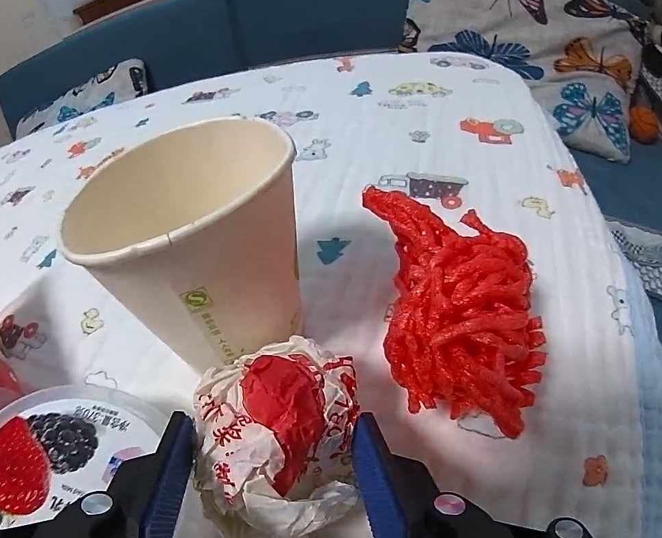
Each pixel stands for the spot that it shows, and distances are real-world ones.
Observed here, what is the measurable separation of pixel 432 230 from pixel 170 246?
8.2cm

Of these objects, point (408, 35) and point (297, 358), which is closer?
point (297, 358)

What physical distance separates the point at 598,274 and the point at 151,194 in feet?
0.633

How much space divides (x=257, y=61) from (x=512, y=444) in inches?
45.96

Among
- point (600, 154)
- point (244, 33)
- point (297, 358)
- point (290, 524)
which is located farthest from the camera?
point (244, 33)

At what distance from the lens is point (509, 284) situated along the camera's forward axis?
11.4 centimetres

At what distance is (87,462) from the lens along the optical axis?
0.108 meters

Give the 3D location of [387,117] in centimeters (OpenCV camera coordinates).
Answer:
(4.3, -10.9, 28.8)

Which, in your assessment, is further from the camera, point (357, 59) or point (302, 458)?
point (357, 59)

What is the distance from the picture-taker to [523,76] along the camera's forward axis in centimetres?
77.9

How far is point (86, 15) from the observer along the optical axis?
123.5 cm

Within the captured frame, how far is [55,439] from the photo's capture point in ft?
0.370

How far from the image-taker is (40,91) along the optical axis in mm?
1153

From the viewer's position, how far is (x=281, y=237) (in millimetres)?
123

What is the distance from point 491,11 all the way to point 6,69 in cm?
176.4

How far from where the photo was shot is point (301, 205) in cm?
23.0

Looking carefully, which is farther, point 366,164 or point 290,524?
point 366,164

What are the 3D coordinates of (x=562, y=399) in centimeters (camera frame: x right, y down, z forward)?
(8.7, 4.5, 13.4)

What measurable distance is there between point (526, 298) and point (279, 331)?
0.084m

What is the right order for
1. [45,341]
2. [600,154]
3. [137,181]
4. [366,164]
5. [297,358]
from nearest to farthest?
[297,358]
[137,181]
[45,341]
[366,164]
[600,154]

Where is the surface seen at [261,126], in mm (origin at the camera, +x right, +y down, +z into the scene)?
(-21, -46, 130)

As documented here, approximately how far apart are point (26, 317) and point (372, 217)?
0.693 ft

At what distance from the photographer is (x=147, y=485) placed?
75 mm
